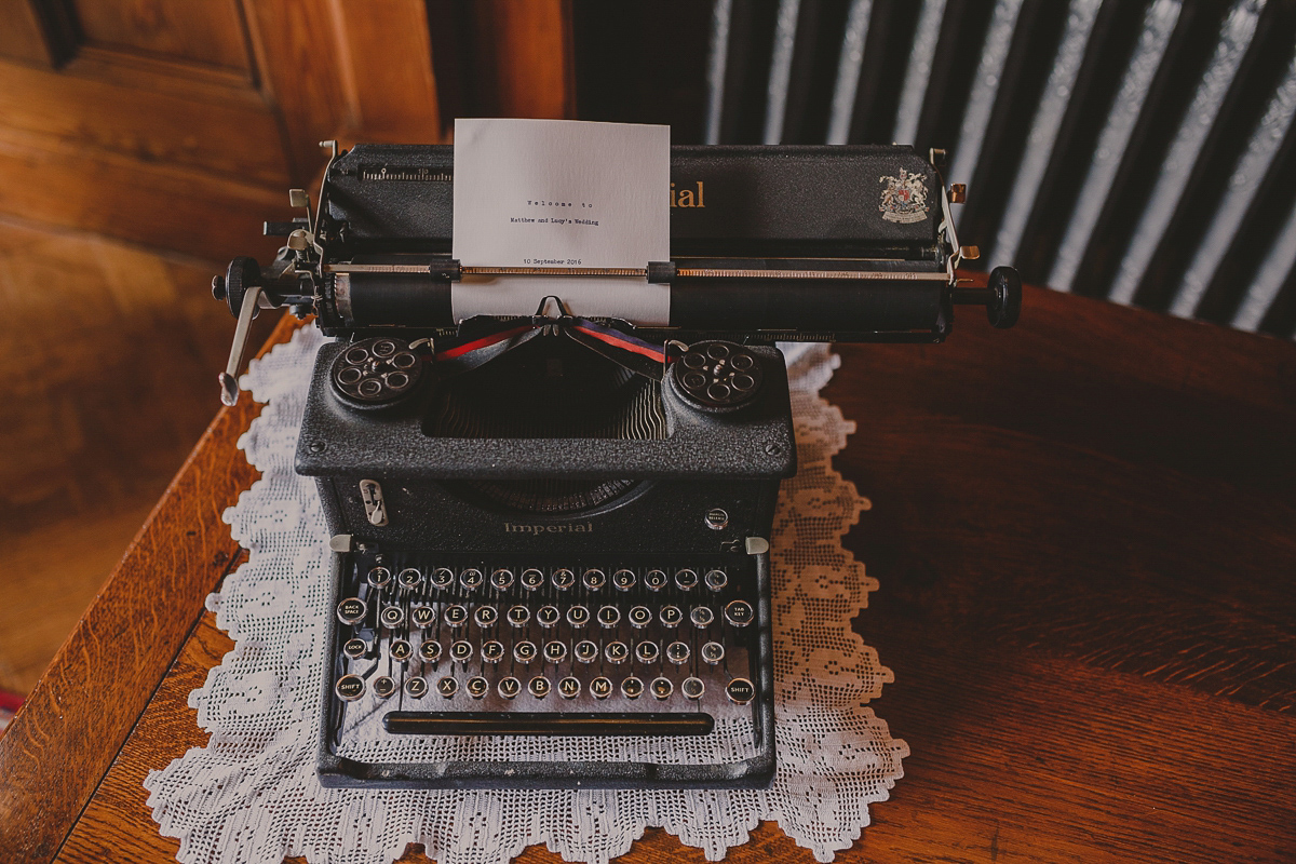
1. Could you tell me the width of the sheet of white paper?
13.3 centimeters
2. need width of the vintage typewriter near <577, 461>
51.6 centimeters
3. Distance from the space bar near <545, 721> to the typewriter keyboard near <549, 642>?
5.2 centimeters
